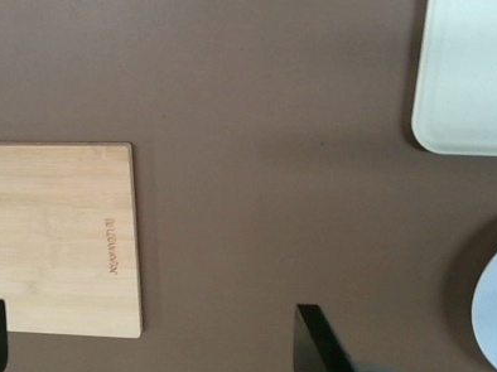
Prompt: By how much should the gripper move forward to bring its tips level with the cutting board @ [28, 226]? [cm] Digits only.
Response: 38.9

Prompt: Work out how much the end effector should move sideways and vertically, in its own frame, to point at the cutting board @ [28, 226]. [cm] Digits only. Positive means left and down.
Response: (16.6, 6.3)

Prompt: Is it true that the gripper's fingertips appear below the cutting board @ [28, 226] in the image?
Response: yes

